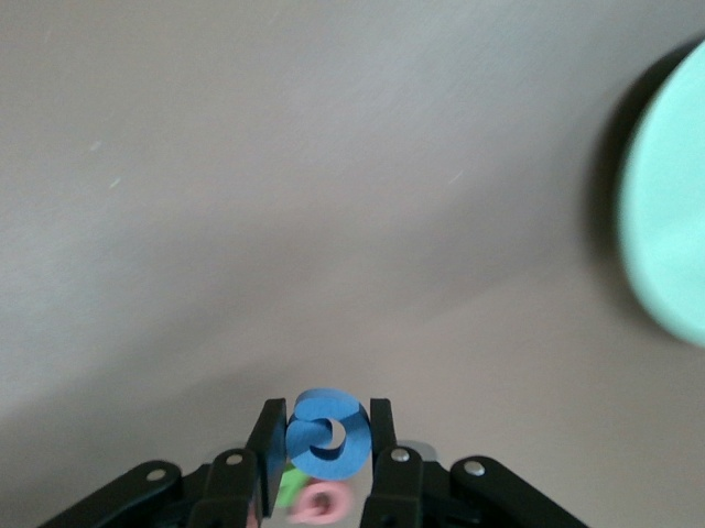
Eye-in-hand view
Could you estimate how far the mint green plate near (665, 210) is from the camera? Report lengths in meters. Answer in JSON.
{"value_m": 0.261}
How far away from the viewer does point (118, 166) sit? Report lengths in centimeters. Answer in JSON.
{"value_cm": 22.3}
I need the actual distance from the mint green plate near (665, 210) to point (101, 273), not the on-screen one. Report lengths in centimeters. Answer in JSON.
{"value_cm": 33.5}
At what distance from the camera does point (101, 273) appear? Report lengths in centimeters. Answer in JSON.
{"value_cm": 23.3}
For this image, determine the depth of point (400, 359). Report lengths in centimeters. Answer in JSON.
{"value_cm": 26.6}
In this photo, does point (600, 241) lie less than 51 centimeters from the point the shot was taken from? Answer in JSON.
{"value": true}
